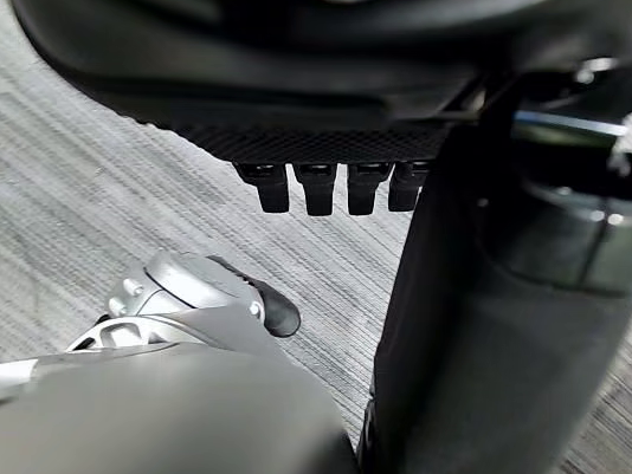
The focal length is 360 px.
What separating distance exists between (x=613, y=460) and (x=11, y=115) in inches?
46.75

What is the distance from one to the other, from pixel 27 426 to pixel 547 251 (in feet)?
0.413

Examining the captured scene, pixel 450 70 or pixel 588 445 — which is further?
pixel 588 445

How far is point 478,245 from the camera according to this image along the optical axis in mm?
47

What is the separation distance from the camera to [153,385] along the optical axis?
11.7 cm

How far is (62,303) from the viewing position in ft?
1.807

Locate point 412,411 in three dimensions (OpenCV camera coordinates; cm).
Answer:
(1.7, 3.1, 6.1)

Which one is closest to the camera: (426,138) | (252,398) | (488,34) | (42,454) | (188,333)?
(488,34)

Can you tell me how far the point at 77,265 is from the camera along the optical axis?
21.93 inches

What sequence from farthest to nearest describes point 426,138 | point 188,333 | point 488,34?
point 188,333 > point 426,138 > point 488,34

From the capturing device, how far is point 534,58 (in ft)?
0.146

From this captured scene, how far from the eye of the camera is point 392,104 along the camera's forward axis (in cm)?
5.3

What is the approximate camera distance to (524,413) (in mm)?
51

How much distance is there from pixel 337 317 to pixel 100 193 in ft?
1.357

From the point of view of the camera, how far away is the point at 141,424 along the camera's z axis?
0.100 meters

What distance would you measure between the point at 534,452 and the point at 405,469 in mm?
24

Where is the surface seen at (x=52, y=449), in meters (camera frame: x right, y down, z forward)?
(-0.064, 0.052, 0.089)

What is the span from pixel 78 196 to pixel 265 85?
2.036ft

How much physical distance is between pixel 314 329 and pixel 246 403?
0.478m

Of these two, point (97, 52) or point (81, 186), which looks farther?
point (81, 186)

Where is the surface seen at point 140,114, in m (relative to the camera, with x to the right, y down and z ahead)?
(-0.029, -0.020, 0.063)

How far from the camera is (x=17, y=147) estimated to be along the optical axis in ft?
1.844

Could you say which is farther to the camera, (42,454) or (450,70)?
(42,454)
